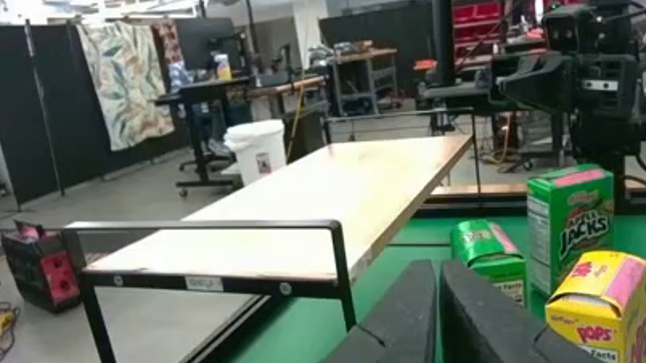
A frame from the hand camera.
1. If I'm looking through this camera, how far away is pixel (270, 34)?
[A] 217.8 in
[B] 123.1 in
[A] 217.8 in
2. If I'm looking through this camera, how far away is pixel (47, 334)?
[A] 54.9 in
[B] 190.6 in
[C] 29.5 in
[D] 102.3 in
[D] 102.3 in
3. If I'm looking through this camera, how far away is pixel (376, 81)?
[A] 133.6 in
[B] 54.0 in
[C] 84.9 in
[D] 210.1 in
[D] 210.1 in
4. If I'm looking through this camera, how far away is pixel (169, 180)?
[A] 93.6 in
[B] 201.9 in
[B] 201.9 in
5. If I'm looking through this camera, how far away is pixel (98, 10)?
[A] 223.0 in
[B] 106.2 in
[A] 223.0 in
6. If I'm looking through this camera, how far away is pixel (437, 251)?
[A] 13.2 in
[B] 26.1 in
[B] 26.1 in
